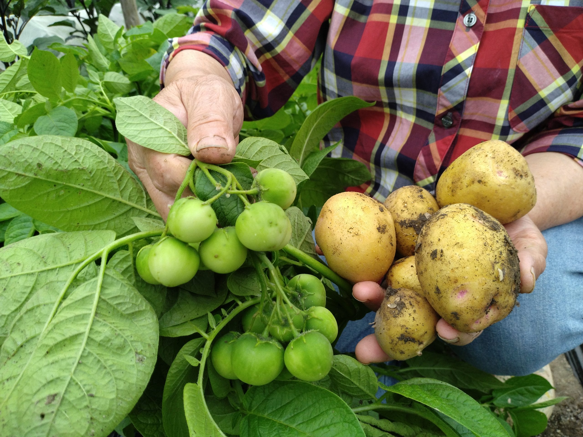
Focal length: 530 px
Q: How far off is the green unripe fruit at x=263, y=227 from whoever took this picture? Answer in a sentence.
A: The green unripe fruit at x=263, y=227 sits 31.4 cm from the camera.
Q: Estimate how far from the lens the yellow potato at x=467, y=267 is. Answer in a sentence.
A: The yellow potato at x=467, y=267 sits 38.7 cm from the camera.
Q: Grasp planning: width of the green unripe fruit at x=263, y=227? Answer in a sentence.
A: A grasp on the green unripe fruit at x=263, y=227 requires a jaw opening of about 3.4 cm.
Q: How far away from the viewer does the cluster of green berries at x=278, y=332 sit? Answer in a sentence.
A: By my estimate, the cluster of green berries at x=278, y=332 is 35.1 cm from the camera.
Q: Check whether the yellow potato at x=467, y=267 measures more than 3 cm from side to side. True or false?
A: True.
